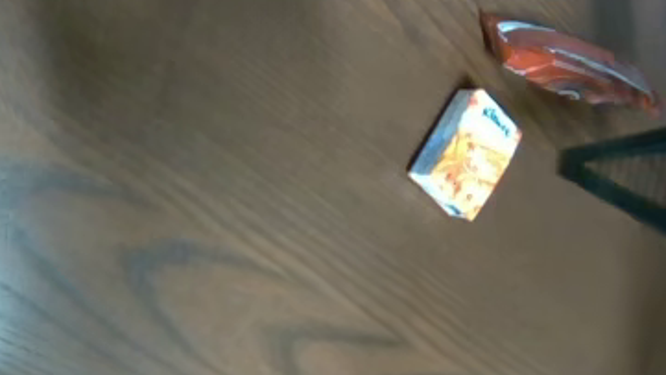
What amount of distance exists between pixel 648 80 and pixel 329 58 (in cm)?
30.5

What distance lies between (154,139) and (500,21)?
267 mm

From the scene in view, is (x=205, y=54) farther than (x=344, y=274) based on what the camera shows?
No

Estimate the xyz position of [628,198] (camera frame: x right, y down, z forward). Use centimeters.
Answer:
(15.9, 0.7, 35.7)

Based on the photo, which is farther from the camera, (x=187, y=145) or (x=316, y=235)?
(x=316, y=235)

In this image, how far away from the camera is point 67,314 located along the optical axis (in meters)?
0.32

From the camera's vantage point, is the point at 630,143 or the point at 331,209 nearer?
the point at 630,143

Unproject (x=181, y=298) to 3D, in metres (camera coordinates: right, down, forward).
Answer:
(-0.092, 0.067, 0.352)

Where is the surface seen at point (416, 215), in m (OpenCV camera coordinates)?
(0.056, 0.020, 0.438)

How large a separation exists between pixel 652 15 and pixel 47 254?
1.671 ft

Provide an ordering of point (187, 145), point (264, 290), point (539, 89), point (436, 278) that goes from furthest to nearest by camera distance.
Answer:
1. point (539, 89)
2. point (436, 278)
3. point (264, 290)
4. point (187, 145)

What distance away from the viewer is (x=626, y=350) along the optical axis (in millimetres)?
568

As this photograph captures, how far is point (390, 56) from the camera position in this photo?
0.42 meters

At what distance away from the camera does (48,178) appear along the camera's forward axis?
0.31 m

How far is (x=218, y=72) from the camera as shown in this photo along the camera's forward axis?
355mm

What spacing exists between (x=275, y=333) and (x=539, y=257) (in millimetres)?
233

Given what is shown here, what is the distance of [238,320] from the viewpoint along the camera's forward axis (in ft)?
1.22

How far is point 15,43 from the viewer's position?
296mm

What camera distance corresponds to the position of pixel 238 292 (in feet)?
1.22

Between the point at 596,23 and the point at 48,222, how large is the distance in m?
0.44

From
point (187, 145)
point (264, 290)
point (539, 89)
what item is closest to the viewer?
point (187, 145)

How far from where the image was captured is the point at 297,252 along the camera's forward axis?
39.1 centimetres

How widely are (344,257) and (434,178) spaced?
0.265 feet
